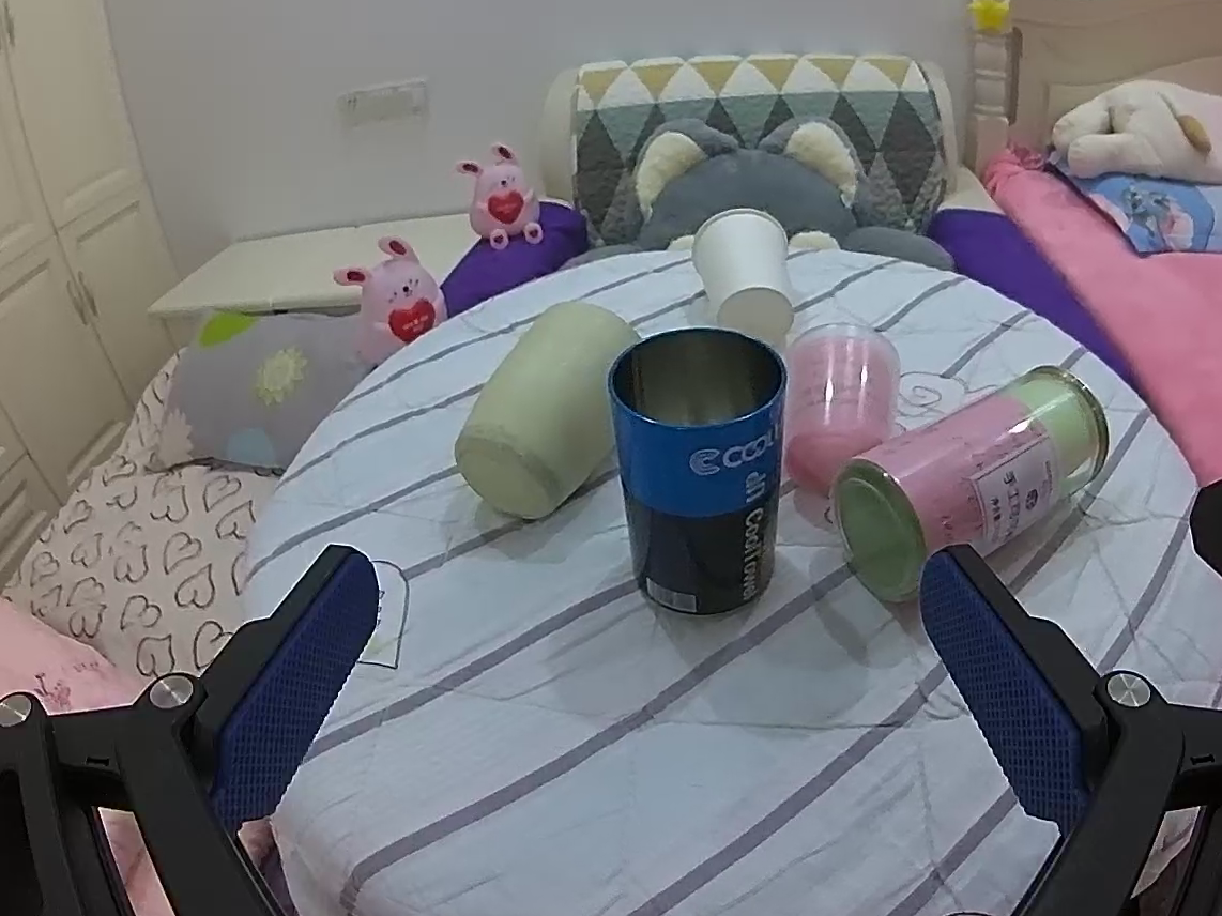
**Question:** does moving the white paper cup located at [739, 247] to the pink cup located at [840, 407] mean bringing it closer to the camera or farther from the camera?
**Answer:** Closer.

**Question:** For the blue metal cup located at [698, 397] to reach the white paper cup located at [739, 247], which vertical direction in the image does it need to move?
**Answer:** Up.

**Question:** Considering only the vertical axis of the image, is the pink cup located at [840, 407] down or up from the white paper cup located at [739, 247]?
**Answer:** Down.

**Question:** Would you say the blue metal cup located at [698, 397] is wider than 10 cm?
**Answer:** No.

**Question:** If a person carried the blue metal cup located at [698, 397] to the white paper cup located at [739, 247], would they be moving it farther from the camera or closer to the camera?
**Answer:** Farther.

